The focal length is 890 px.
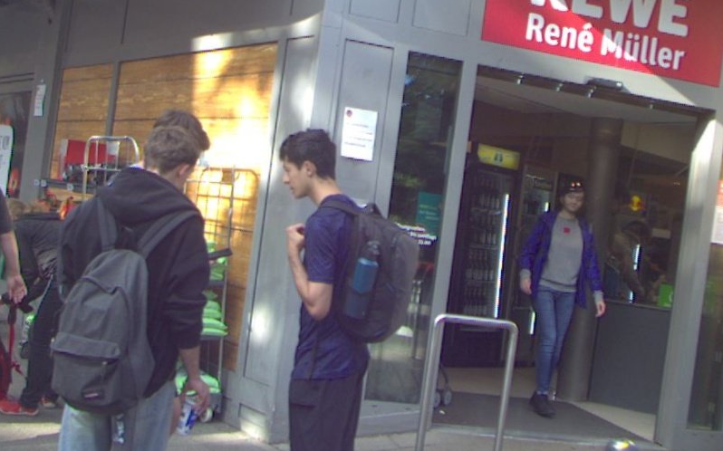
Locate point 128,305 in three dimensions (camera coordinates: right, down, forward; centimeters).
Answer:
(-73, 24, 274)

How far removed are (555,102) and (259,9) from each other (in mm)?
2696

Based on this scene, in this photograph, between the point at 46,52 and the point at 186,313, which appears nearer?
the point at 186,313

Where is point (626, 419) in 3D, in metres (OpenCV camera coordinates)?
(2.11, 1.50, 7.30)

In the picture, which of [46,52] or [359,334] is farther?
[46,52]

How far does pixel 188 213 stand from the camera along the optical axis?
2.92 meters

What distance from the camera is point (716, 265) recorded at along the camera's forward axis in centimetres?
679

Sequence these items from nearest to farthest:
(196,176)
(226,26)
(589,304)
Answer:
(196,176) < (226,26) < (589,304)

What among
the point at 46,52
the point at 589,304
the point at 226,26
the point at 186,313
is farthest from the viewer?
the point at 46,52

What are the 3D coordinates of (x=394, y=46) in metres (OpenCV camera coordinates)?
(0.20, -1.08, 5.62)

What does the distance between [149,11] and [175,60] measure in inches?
26.0

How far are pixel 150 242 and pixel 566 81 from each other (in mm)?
3810

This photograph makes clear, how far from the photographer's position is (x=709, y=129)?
6.38 meters

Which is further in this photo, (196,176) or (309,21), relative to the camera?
(309,21)

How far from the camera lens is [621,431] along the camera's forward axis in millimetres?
6777

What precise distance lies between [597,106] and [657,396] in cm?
238

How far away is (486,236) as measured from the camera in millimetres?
9140

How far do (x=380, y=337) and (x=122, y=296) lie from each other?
3.14 ft

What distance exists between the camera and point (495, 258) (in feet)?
30.2

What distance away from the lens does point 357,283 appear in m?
3.20

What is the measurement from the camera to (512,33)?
587 cm

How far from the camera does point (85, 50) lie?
8.16 meters

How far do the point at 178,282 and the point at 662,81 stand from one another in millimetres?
4342
